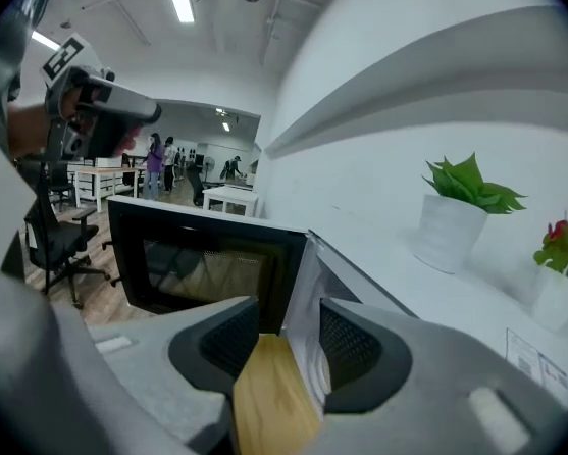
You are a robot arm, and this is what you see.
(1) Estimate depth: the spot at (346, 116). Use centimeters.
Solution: 65.8 centimetres
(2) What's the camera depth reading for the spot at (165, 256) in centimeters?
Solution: 22.6 centimetres
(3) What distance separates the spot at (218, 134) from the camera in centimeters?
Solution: 468.2 centimetres
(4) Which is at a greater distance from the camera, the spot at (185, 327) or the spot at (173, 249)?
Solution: the spot at (173, 249)
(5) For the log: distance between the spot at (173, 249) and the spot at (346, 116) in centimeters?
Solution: 89.9 centimetres
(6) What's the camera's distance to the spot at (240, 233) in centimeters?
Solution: 22.1 centimetres
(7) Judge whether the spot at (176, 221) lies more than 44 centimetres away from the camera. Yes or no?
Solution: no
